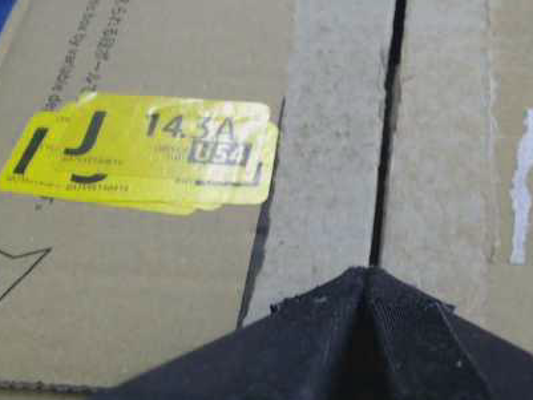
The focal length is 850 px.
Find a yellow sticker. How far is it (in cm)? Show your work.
Position in the image: (149, 148)
Opposite edges: (14, 145), (273, 162)
Apparent span = sqrt((273 - 14)^2 + (162 - 145)^2) = 260 px
True span: about 6.1 cm
Depth = focal length * true span / apparent span = 850 * 6.1 / 260 = 19.9 cm
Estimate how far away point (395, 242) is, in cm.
18.8
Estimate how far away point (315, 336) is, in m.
0.108
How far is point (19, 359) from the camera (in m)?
0.177
